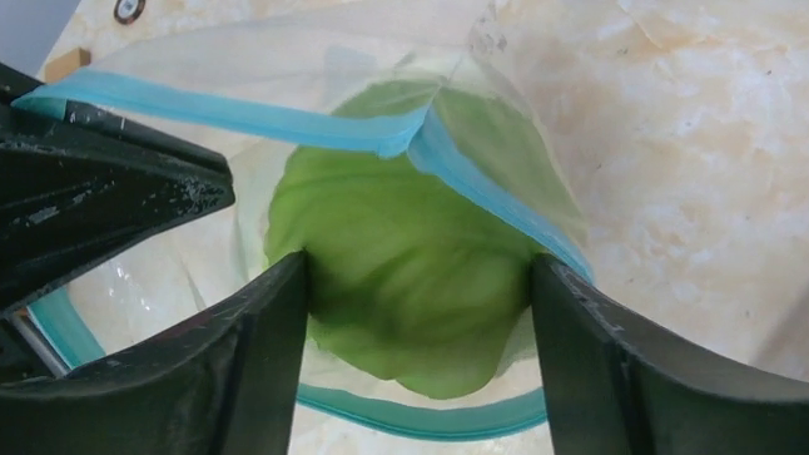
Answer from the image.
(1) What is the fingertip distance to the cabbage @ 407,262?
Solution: Estimated at 1.7 centimeters.
